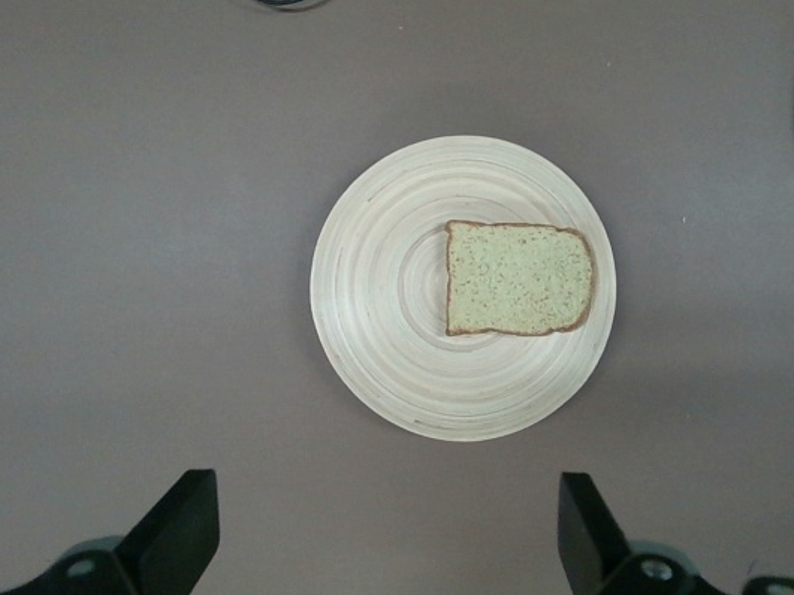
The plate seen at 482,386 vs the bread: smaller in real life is the bread.
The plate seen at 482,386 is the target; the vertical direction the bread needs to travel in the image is down.
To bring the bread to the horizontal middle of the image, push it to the left.
